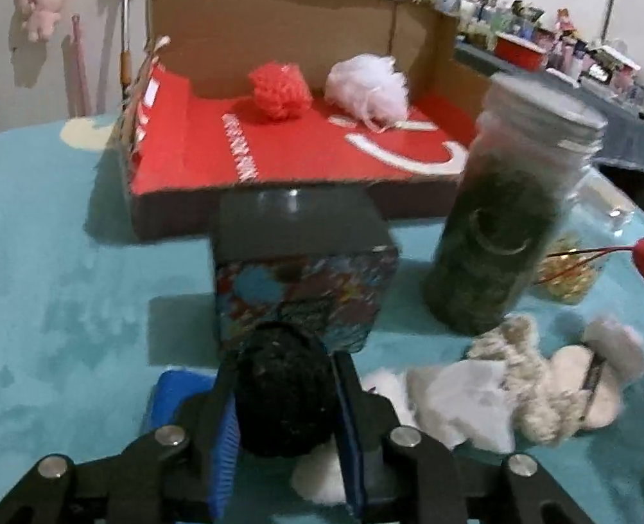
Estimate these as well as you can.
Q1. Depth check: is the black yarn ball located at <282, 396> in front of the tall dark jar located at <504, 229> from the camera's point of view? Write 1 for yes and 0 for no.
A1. 1

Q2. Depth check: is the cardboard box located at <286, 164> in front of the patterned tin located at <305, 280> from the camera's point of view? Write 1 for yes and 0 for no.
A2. 0

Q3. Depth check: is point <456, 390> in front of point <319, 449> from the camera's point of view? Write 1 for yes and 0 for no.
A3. 0

